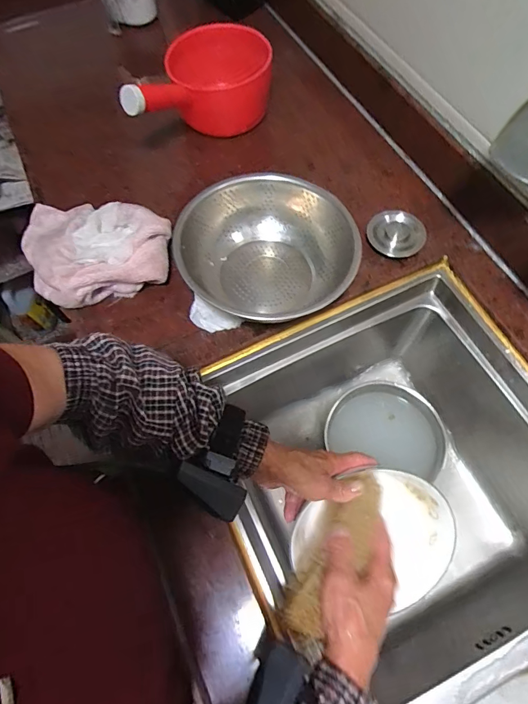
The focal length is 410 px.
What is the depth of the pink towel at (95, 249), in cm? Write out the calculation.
Edge pixels: (22, 251), (168, 251)
Actual span ≈ 22.5 cm
Span in the image = 168 − 22 = 146 px
Depth = focal length × actual span / span in the image = 410 × 22.5 / 146 = 63.2 cm
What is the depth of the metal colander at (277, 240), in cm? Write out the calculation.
Edge pixels: (171, 248), (362, 248)
Actual span ≈ 26.7 cm
Span in the image = 362 − 171 = 191 px
Depth = focal length × actual span / span in the image = 410 × 26.7 / 191 = 57.3 cm
